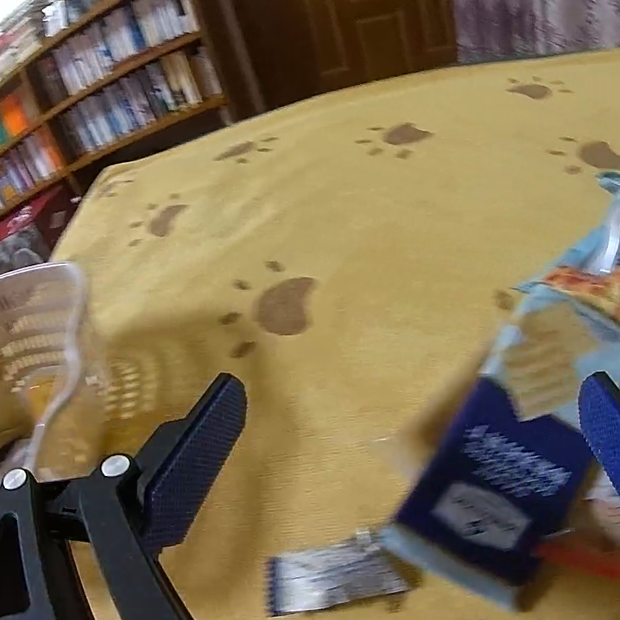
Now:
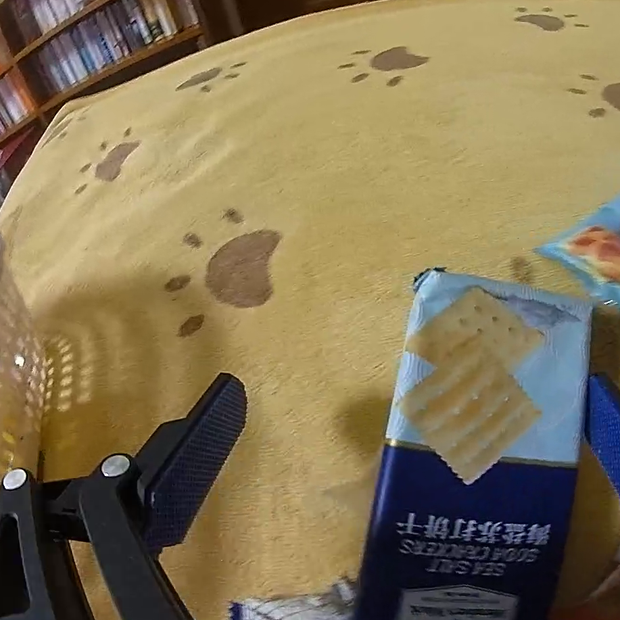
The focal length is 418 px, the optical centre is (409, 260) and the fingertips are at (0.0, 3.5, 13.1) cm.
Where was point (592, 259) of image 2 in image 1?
[559, 288]
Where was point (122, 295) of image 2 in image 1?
[181, 327]
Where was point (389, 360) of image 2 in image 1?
[406, 368]
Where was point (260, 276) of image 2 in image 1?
[300, 311]
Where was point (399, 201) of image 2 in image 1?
[410, 251]
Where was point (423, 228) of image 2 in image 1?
[430, 272]
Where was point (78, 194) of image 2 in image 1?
[132, 246]
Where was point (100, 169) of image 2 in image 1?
[153, 226]
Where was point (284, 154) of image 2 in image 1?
[314, 217]
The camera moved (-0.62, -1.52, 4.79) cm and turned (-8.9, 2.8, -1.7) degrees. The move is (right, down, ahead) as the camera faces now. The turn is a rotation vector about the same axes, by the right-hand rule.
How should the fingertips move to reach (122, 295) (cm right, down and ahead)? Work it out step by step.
Same point in image 1: (181, 327)
Lens distortion: too large to triangulate
Depth by eye ~ 16.9 cm
Right of the camera ~ -14.1 cm
Down from the camera ~ 1.7 cm
Offset = (right, down, depth) - fingertips = (-14.1, 1.7, 16.9) - (0.0, 3.5, 13.1) = (-14.1, -1.8, 3.8) cm
Is that point where the fingertips would close? no
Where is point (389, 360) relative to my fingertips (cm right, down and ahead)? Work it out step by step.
Same point in image 1: (406, 368)
Lens distortion: small
Without the rotation = (406, 368) rotated by (8.9, -2.8, 1.7) degrees = (384, 301)
Disparity in y = 301 - 360 = -59 px
Pixels from centre = 301 - 260 = 41 px
Depth = (focal length * move down - pixels from centre * move ahead) / disparity = (418 * (-1.52) - 41 * 4.79) / (-59) = (-635.36 - 196.39) / (-59) = -831.75 / (-59) = 14.1 cm
Right of the camera = (x - centre x) * depth / focal length = (389 - 409) * 14.1 / 418 = -0.7 cm
Down from the camera = (y - centre y) * depth / focal length = (360 - 260) * 14.1 / 418 = 3.4 cm
Offset = (right, down, depth) - fingertips = (-0.7, 3.4, 14.1) - (0.0, 3.5, 13.1) = (-0.7, -0.1, 1.0) cm
Is that point where the fingertips would close? maybe
